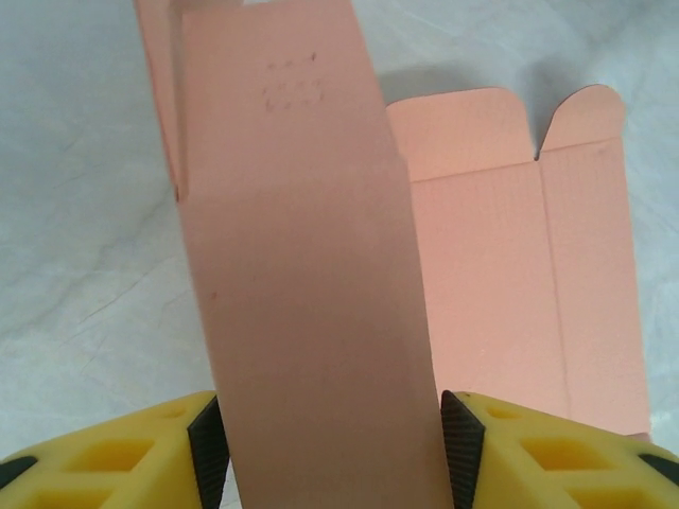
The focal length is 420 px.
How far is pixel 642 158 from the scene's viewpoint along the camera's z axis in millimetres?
204

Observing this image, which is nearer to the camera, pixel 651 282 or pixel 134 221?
pixel 134 221

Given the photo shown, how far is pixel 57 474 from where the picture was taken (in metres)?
0.057

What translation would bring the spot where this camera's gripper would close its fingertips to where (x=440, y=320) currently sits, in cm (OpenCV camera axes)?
(4.8, -0.6, 9.7)

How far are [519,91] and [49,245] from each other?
20.9 cm

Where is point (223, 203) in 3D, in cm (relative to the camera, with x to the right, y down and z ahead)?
(-2.0, -1.0, 7.5)

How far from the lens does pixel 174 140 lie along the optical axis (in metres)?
0.078

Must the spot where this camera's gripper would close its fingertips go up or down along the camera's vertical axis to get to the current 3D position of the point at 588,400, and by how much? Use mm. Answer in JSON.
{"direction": "down", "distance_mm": 38}

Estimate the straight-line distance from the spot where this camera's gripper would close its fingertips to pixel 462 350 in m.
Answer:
0.116

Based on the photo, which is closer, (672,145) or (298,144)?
(298,144)

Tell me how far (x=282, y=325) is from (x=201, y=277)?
17 mm

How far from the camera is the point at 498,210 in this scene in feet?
0.621

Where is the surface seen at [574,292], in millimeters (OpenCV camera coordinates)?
(117, 18, 201)

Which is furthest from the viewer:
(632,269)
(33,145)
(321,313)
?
(632,269)

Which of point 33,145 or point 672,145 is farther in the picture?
point 672,145

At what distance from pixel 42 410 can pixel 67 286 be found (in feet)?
0.167

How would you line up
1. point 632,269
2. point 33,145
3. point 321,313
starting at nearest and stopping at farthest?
point 321,313, point 33,145, point 632,269

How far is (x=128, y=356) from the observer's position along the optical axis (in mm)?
168

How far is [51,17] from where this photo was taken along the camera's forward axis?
153 mm

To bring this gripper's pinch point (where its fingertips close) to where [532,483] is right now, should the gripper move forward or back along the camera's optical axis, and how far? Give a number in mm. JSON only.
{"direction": "back", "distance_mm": 37}

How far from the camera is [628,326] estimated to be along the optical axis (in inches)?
8.18

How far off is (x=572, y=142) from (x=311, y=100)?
163mm

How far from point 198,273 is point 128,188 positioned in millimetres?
108

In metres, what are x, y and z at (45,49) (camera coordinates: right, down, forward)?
(-0.107, -0.077, 0.154)

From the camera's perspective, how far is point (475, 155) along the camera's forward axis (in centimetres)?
18.3

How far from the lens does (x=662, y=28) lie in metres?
0.200
